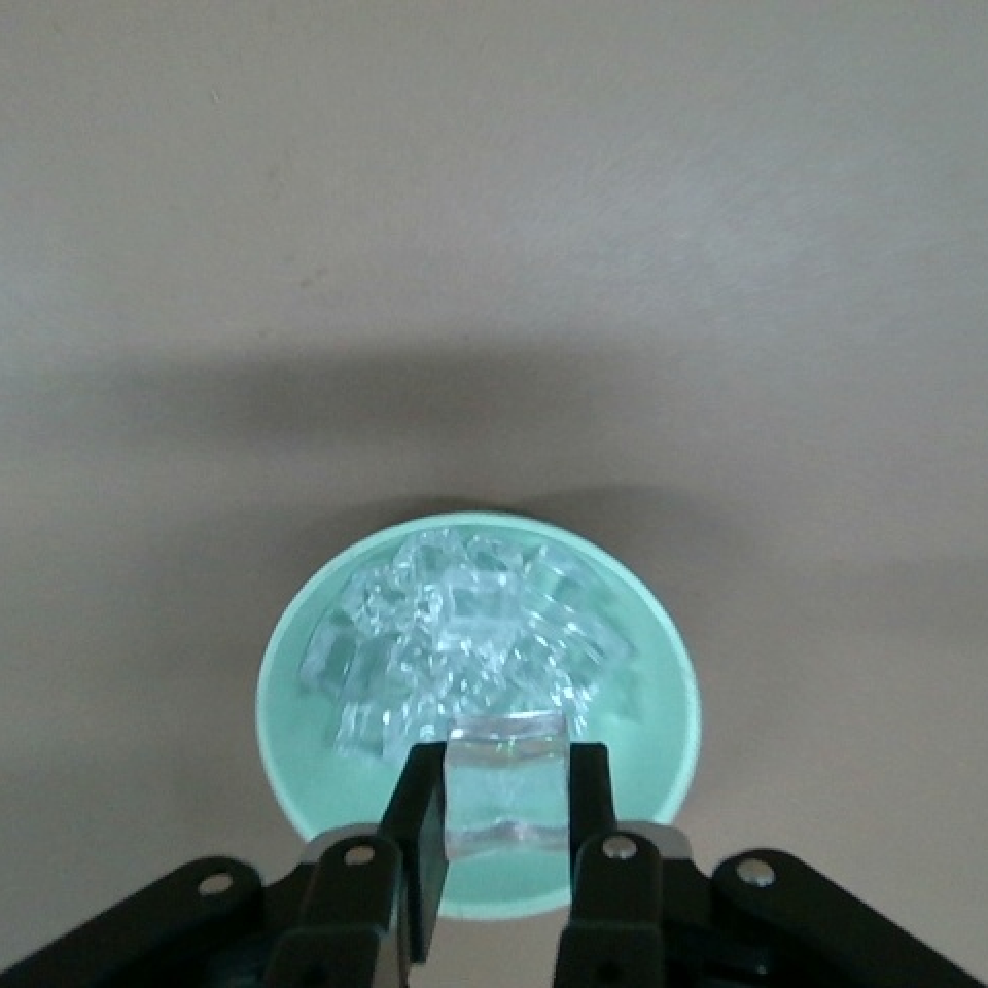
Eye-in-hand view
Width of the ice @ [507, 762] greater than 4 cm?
No.
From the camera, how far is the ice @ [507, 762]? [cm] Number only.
14.7
